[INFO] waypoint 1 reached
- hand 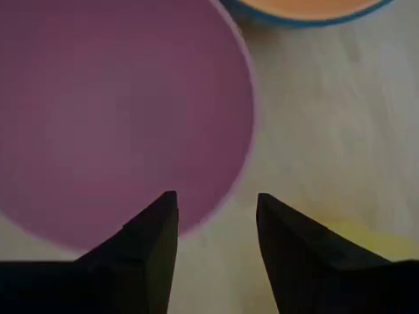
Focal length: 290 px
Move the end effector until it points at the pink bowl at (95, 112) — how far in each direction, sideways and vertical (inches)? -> 3.0 in to the left; 0.6 in up.
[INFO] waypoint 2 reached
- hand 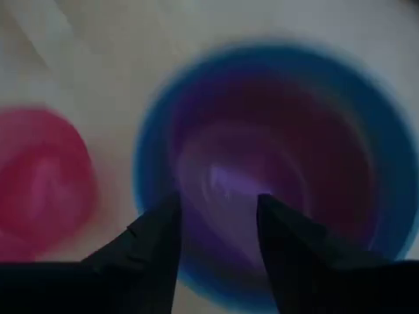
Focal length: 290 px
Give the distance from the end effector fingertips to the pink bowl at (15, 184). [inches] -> About 8.2 in.
